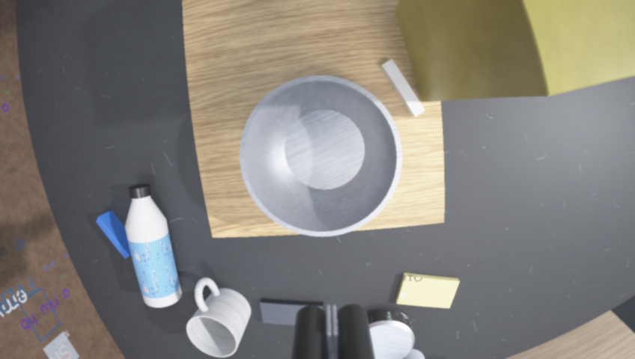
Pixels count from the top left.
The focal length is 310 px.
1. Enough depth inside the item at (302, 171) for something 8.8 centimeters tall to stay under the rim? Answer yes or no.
no
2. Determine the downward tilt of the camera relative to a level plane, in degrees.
76 deg
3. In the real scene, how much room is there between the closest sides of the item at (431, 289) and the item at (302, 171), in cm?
11.9 centimeters
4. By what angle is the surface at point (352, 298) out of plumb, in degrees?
90 deg
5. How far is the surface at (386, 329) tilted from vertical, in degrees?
90 deg
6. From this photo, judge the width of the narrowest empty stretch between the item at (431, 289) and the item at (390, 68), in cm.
19.8 centimeters
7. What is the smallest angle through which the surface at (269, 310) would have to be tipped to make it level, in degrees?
0 deg
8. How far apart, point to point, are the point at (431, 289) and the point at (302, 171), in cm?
22.9 centimeters
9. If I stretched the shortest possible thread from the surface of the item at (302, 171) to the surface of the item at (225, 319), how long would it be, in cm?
14.8 centimeters
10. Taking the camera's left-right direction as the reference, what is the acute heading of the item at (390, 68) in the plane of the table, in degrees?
56 deg
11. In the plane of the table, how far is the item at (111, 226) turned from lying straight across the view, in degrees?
49 deg
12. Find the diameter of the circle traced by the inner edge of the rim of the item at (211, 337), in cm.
6.8 centimeters
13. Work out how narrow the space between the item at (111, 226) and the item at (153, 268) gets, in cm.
1.4 centimeters
